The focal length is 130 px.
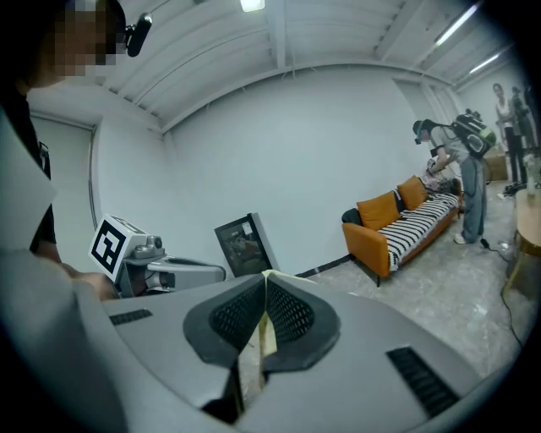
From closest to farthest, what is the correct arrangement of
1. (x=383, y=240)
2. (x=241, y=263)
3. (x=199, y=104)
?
(x=383, y=240), (x=241, y=263), (x=199, y=104)

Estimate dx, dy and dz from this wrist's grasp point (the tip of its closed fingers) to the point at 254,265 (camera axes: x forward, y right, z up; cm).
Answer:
(103.4, -11.8, -44.1)

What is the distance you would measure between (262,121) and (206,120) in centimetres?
81.9

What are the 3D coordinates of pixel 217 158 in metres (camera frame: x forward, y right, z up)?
(1.519, -0.655, 0.709)

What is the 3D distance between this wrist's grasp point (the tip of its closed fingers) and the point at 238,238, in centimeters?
106.4

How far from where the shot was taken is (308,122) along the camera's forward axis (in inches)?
53.76

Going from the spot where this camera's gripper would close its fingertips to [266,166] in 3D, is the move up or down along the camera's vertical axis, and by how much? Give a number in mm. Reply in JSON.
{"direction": "up", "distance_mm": 616}

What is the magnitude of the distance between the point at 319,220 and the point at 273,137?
1159 mm

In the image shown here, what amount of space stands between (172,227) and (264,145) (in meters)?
1.49

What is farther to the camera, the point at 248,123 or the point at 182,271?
the point at 248,123

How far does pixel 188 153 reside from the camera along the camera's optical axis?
1.55 m

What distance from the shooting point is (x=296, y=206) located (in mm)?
1483

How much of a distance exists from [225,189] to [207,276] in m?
1.51

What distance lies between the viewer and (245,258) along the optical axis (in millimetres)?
1140

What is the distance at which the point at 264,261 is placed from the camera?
3.700 feet

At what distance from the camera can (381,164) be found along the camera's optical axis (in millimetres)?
1311

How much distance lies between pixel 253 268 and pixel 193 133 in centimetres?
196.4

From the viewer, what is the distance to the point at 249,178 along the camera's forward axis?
1.50m

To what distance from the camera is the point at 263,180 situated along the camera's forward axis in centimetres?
149.2

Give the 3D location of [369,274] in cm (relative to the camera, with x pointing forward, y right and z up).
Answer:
(108.2, 109.2, -65.9)

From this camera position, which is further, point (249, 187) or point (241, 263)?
point (249, 187)

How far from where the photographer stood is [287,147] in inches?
56.16

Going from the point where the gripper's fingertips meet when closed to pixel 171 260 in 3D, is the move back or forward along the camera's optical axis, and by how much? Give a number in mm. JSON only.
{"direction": "forward", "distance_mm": 58}

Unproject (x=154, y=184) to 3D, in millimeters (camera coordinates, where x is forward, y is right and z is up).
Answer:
(1212, -1365, 341)

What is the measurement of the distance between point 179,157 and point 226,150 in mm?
768

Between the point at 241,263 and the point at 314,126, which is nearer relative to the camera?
the point at 241,263

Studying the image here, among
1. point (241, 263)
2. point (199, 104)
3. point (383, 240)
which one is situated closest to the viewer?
point (383, 240)
